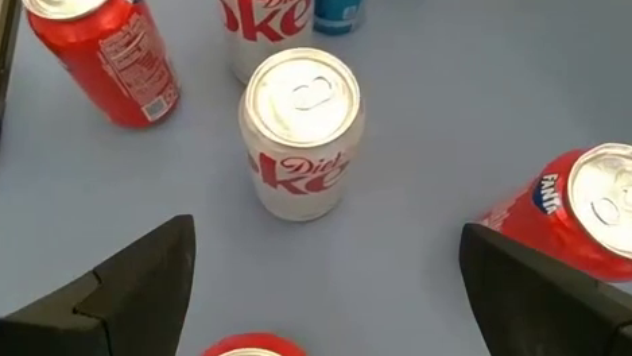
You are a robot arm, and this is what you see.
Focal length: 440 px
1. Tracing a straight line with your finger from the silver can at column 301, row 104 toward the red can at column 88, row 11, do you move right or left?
left
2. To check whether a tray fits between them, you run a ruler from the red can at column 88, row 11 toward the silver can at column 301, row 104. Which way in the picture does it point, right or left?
right
